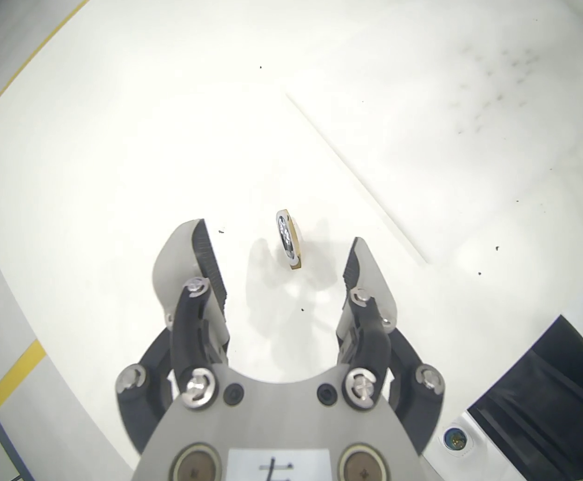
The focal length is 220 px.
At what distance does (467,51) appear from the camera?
189 millimetres

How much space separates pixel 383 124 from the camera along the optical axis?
0.632 feet

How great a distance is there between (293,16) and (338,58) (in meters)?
0.07

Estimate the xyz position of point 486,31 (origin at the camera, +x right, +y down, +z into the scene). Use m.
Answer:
(0.187, -0.199, 0.189)

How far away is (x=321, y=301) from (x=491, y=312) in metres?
0.14

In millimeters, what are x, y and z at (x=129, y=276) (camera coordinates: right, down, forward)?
(-154, 34, 202)

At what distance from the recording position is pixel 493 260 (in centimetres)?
18.4

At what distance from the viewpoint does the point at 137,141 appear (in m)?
0.21

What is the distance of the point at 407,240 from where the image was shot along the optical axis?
0.619 ft

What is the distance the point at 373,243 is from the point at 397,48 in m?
0.18

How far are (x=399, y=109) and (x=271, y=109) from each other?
0.372ft

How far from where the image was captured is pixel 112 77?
0.696ft

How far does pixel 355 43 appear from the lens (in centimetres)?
19.7

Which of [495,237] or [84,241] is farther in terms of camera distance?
[84,241]

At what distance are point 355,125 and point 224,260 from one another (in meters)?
0.17

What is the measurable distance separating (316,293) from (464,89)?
0.22m

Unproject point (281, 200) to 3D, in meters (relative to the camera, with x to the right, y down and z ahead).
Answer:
(-0.008, -0.036, 0.196)

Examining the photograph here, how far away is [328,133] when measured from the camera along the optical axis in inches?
7.69

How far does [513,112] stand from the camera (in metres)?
0.18
